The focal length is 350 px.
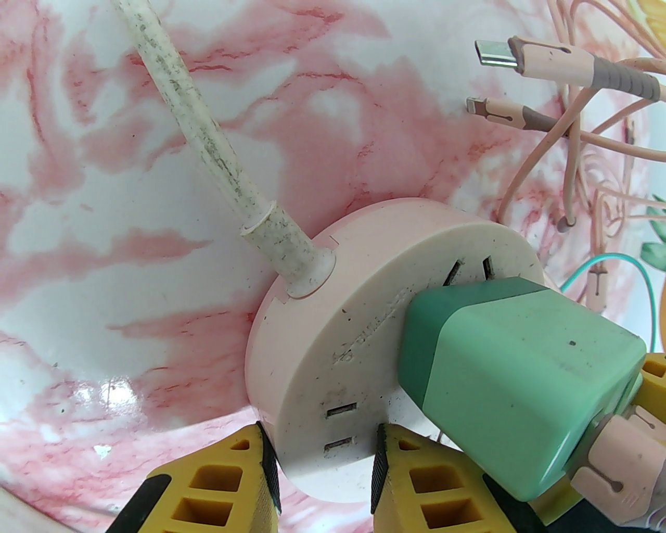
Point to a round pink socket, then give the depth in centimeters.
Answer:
[333, 323], 6.9 centimeters

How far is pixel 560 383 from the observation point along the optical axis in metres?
0.043

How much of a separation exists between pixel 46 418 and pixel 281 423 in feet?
0.245

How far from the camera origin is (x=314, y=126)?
0.085 m

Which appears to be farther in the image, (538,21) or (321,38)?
(538,21)

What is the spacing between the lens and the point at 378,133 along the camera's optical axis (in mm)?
93

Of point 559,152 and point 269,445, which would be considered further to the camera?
point 559,152

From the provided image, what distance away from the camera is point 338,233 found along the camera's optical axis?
0.286ft

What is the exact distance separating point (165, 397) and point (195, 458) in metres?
0.026

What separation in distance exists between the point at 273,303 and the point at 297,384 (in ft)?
0.076

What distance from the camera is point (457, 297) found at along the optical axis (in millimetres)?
71

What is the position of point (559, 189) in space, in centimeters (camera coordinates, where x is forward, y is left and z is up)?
(14.9, -12.4, 4.1)

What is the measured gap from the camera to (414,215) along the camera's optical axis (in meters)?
0.083

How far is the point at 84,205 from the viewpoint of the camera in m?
0.065

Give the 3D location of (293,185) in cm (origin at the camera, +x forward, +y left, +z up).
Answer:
(8.7, 0.7, 2.1)

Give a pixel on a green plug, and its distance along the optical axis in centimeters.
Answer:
[520,374], 4.9 centimeters

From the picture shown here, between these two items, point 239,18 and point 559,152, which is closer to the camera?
point 239,18

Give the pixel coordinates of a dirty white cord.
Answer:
(207, 140)

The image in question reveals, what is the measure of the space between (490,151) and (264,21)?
0.304 feet

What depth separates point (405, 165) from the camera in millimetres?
100
